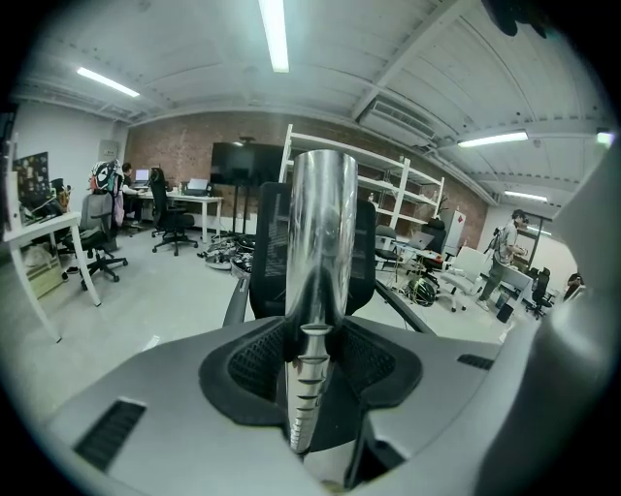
> How much more remote from the camera is point <407, 188> than point <281, 244> in metres? Tell me briefly.
It's 2.45 m deeper.
> Could you work out the distance between point <430, 266> and point <281, 244> in metres? Tell me briefly.
roughly 2.76 m
> What is the distance between the camera and point <432, 161> in metres? Tell me briefly.
I'd say 2.70 m.
